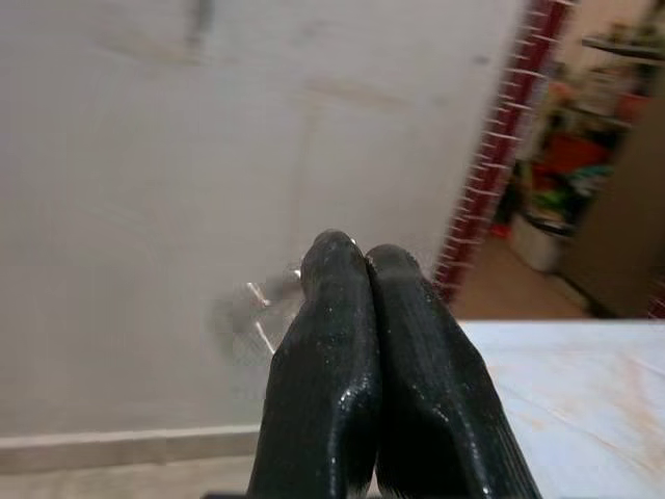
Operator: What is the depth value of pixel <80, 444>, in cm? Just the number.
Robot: 84.9
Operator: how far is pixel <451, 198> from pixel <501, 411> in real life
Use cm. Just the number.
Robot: 78.0
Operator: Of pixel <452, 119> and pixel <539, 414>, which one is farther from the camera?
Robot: pixel <452, 119>
